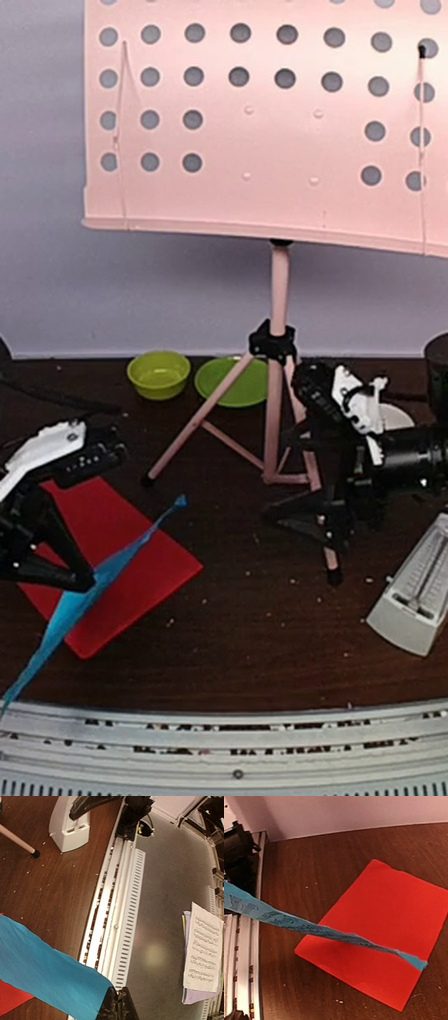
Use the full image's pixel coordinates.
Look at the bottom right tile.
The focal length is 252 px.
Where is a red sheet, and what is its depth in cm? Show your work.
Pixel: (382, 928)
Opposite edges: (335, 903), (430, 953)
Span in the image = sqrt((430 - 335)**2 + (953 - 903)**2) = 107 px
Physical span ~ 20.9 cm
Distance = focal length * physical span / span in the image = 252 * 20.9 / 107 = 49.2 cm
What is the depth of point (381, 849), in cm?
63.8
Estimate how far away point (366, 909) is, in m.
0.494
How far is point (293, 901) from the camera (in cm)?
51.4
